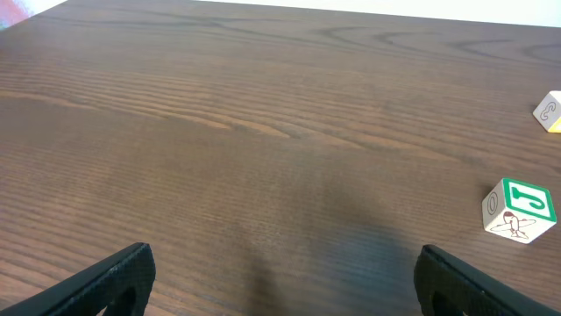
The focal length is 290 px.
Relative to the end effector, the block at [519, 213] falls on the right.
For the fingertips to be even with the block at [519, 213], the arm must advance 8.3 cm.
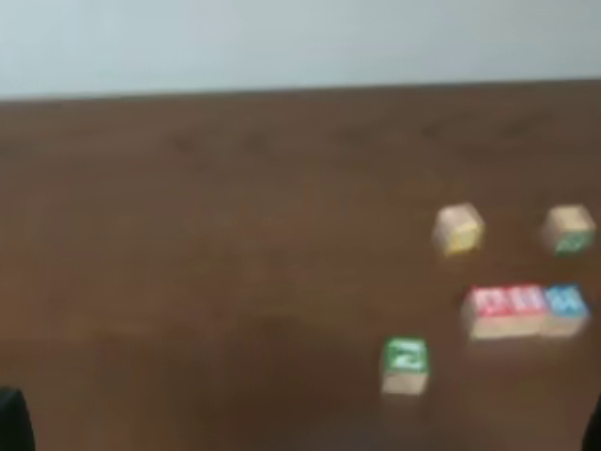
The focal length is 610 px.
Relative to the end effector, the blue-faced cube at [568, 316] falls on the right.
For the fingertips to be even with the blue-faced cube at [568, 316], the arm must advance 32.4 cm.
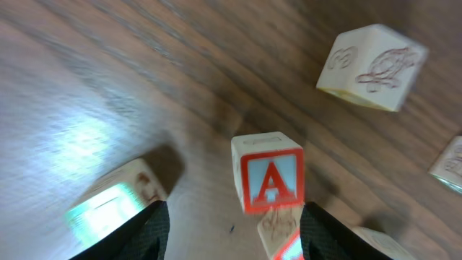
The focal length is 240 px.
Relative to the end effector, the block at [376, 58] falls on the right.
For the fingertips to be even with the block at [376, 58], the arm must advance 3.4 cm.
